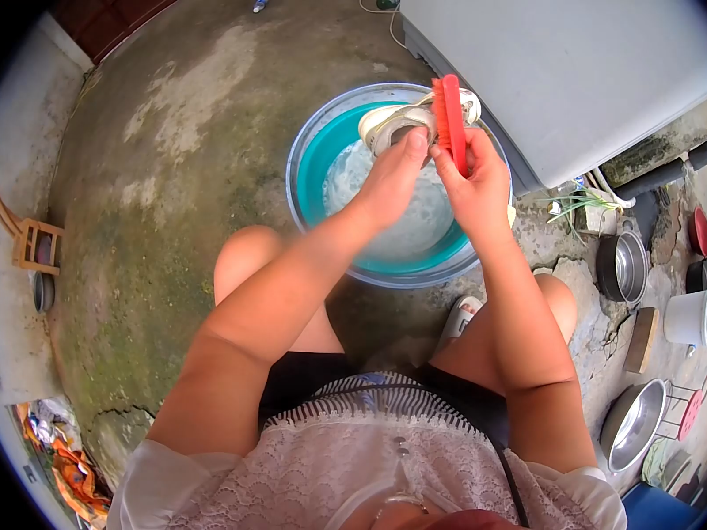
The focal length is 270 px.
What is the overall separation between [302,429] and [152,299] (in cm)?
93.8

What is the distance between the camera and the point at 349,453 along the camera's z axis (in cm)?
19.8

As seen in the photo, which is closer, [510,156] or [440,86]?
[440,86]

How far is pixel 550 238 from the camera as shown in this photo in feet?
2.584

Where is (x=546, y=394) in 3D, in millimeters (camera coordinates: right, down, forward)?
(232, 161, 242)

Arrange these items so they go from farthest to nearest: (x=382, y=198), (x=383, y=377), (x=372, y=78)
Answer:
(x=372, y=78) → (x=383, y=377) → (x=382, y=198)

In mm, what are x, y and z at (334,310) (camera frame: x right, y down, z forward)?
(-60, 140, 832)

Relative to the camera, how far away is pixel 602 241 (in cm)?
80.0

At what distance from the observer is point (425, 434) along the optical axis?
0.225 metres

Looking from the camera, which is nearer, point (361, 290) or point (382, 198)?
point (382, 198)

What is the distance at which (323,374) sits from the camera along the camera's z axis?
76.6 cm

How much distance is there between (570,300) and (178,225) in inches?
44.91

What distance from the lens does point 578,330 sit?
2.425ft

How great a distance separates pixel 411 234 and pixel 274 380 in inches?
22.79

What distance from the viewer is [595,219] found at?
70.8 cm

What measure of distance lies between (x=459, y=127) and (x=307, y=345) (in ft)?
1.157

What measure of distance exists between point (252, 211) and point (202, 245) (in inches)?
8.80

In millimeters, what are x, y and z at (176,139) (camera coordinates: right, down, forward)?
(-779, -532, 903)

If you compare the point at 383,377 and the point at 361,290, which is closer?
the point at 383,377

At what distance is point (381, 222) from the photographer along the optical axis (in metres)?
0.276

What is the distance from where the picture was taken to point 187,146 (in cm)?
89.8

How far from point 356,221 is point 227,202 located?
2.389 feet

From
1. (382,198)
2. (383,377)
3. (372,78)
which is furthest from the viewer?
(372,78)
